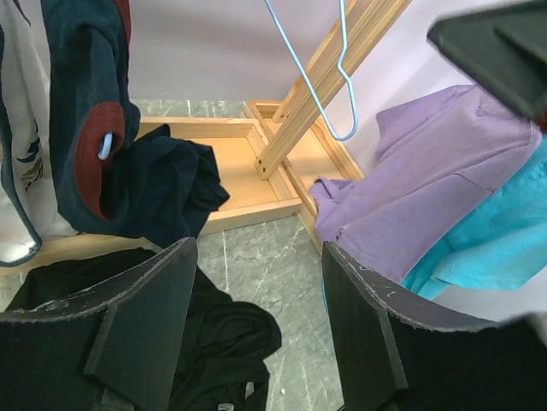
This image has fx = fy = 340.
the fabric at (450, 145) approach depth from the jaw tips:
30 cm
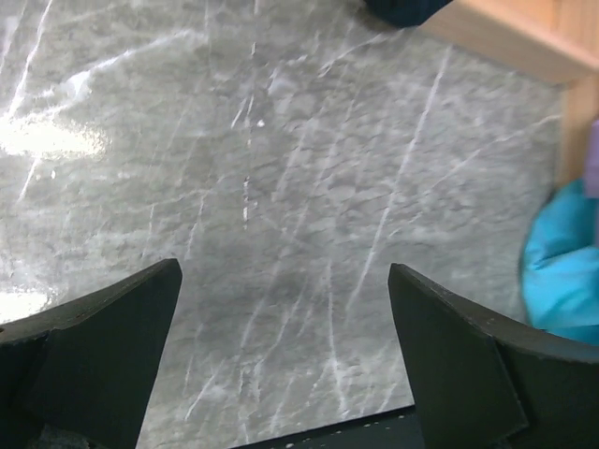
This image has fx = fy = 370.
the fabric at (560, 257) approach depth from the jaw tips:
15 cm
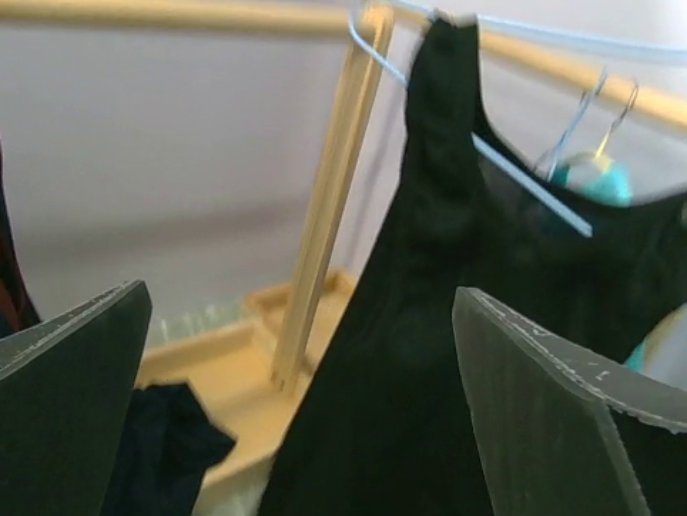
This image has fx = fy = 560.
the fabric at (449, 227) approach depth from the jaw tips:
15 cm
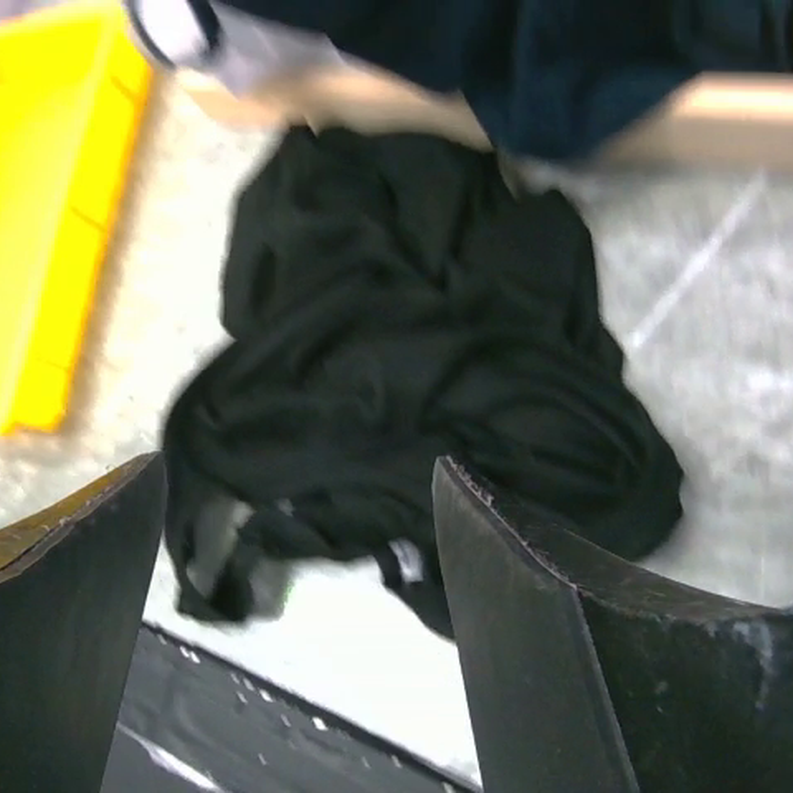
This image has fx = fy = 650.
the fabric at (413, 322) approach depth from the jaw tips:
19 cm
